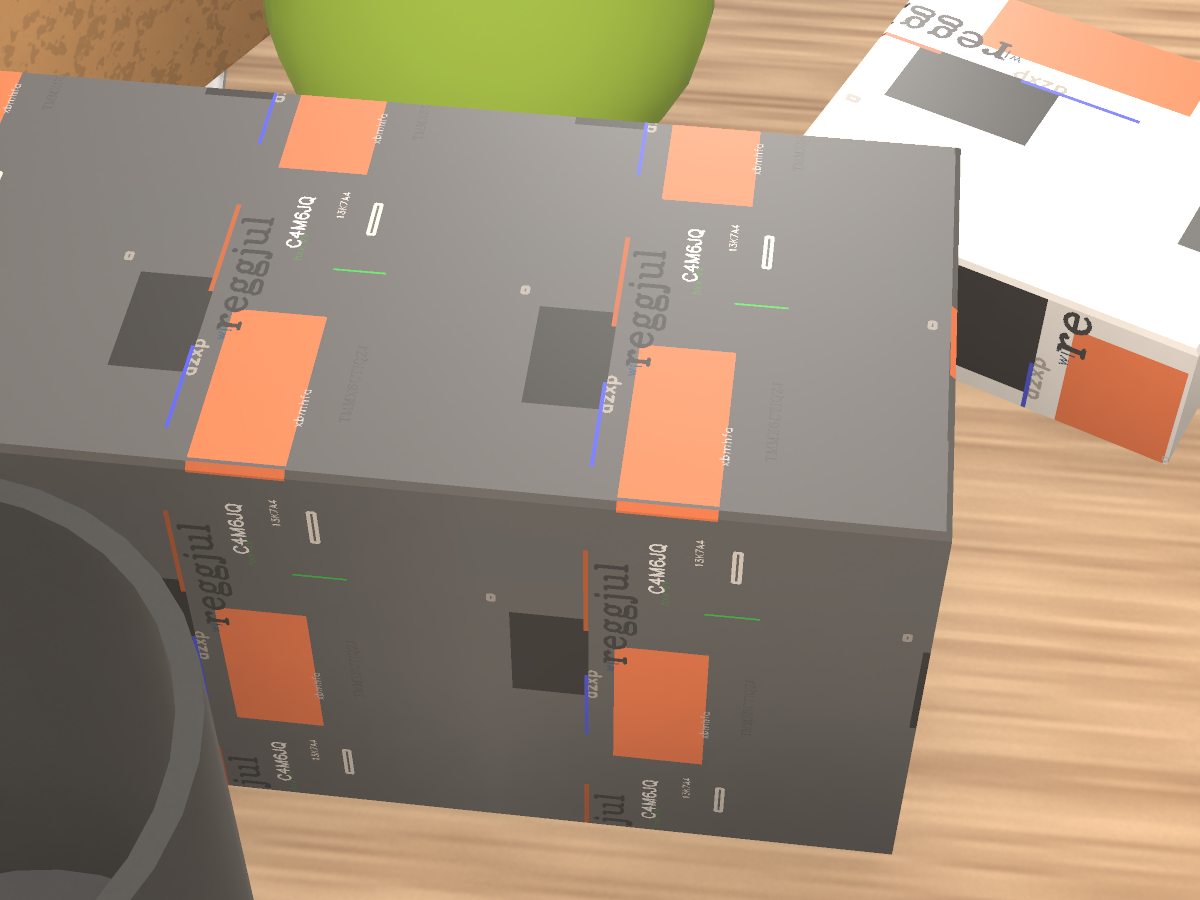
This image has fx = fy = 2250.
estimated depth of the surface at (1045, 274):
36.1 cm
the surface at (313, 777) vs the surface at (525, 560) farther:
the surface at (313, 777)
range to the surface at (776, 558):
27.2 cm
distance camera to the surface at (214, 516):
27.9 cm
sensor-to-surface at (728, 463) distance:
27.2 cm
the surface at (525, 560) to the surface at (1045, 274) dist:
12.3 cm
